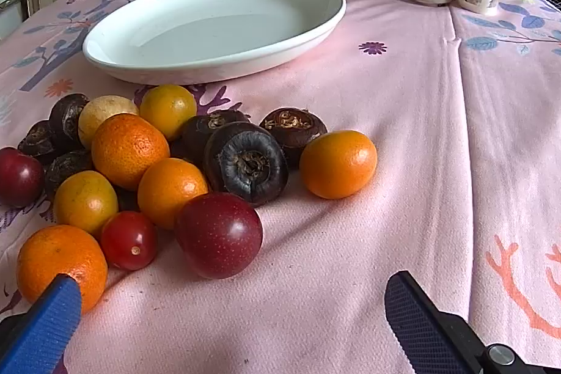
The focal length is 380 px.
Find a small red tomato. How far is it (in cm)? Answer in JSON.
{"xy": [128, 240], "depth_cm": 16.9}
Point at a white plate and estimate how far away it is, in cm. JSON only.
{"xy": [230, 25], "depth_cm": 37.7}
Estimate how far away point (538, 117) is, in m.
0.20
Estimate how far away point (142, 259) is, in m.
0.17
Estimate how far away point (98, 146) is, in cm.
20.1
